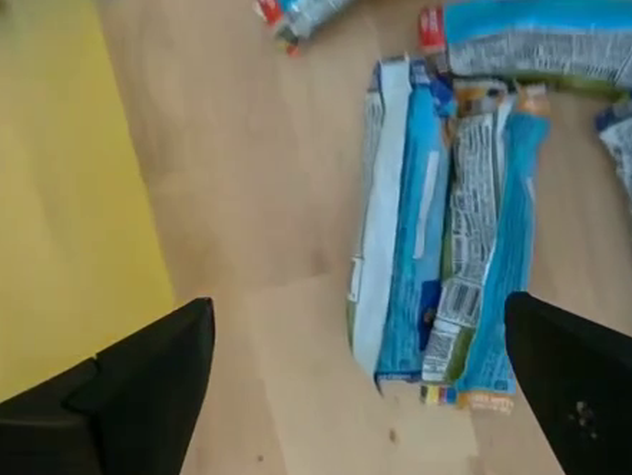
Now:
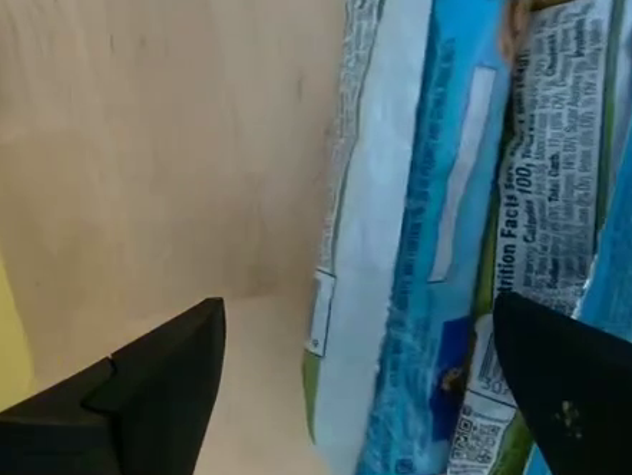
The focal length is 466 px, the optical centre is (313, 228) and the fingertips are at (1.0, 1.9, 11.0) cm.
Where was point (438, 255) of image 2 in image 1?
[417, 244]
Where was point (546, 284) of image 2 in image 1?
[479, 259]
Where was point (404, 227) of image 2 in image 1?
[398, 228]
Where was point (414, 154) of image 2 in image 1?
[401, 192]
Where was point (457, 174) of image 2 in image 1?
[424, 202]
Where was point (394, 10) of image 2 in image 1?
[389, 122]
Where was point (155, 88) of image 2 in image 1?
[257, 156]
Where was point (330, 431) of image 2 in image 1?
[362, 342]
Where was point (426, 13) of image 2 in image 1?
[404, 125]
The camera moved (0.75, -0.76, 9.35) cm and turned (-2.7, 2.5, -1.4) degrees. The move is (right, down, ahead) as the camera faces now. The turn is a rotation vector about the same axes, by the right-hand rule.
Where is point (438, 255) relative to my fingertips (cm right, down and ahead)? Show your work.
Match in image 1: (417, 244)
Lens distortion: small
Corrected for the turn = (417, 244) rotated by (2.7, -2.5, 1.4) degrees = (396, 224)
Shift in x = 396 − 438 = -42 px
Pixels from centre = 396 − 313 = 83 px
Depth = (focal length × move right − pixels from centre × move ahead) / shift = (466 × 0.75 − 83 × 9.35) / (-42) = (349.5 − 776.05) / (-42) = -426.55 / (-42) = 10.2 cm
Right of the camera = (x − centre x) × depth / focal length = (438 − 313) × 10.2 / 466 = 2.7 cm
Down from the camera = (y − centre y) × depth / focal length = (255 − 228) × 10.2 / 466 = 0.6 cm
Offset = (right, down, depth) − fingertips = (2.7, 0.6, 10.2) − (1.0, 1.9, 11.0) = (1.7, -1.3, -0.8) cm
Would closing now pinch that exact spot? maybe
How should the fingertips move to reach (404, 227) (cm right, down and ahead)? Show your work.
Match in image 1: (398, 228)
Lens distortion: small
Corrected for the turn = (398, 228) rotated by (2.7, -2.5, 1.4) degrees = (377, 208)
Shift in x = 377 − 404 = -27 px
Pixels from centre = 377 − 313 = 64 px
Depth = (focal length × move right − pixels from centre × move ahead) / shift = (466 × 0.75 − 64 × 9.35) / (-27) = (349.5 − 598.4) / (-27) = -248.9 / (-27) = 9.2 cm
Right of the camera = (x − centre x) × depth / focal length = (404 − 313) × 9.2 / 466 = 1.8 cm
Down from the camera = (y − centre y) × depth / focal length = (227 − 228) × 9.2 / 466 = 0.0 cm
Offset = (right, down, depth) − fingertips = (1.8, 0.0, 9.2) − (1.0, 1.9, 11.0) = (0.8, -1.9, -1.8) cm
Would closing now pinch that exact spot? no
